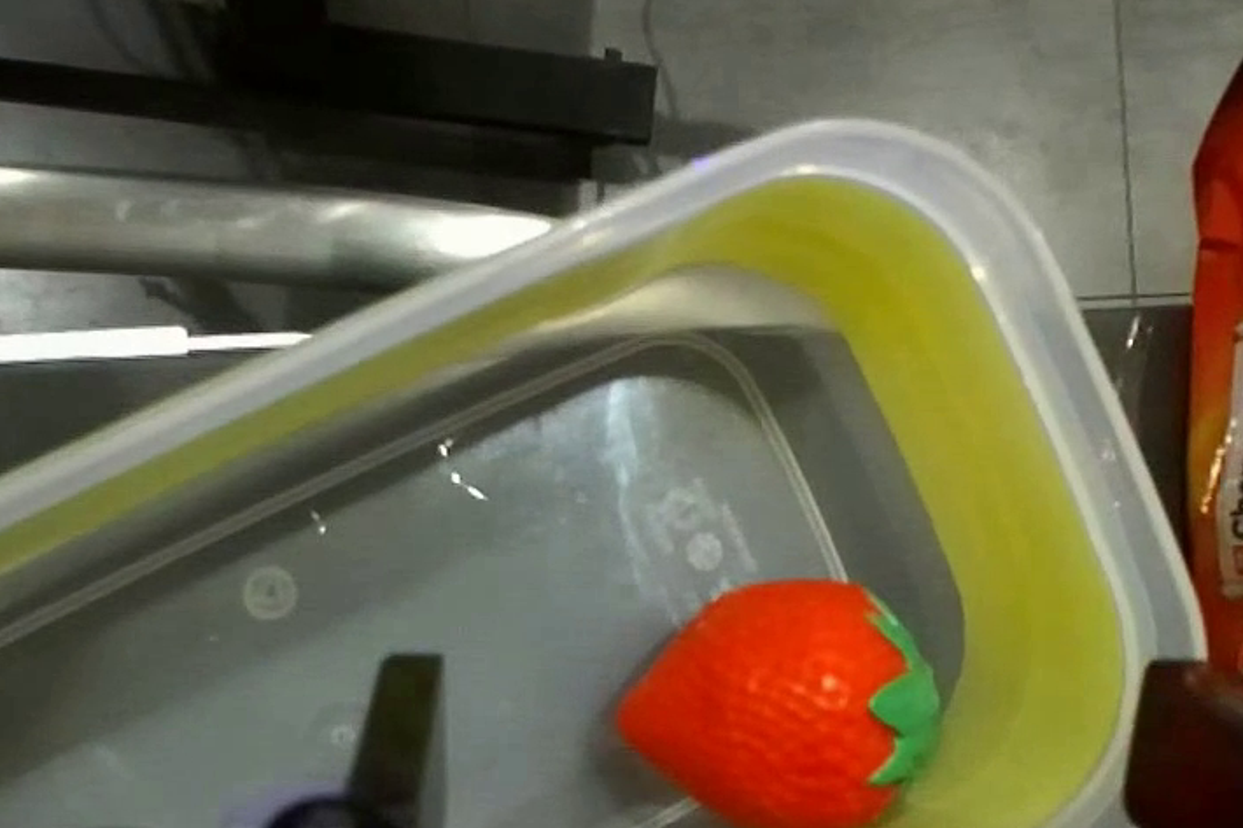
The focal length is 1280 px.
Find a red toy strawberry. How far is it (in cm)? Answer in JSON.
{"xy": [774, 709], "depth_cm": 19.7}
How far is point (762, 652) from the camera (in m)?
0.201
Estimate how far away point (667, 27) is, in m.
1.064
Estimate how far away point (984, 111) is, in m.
1.111
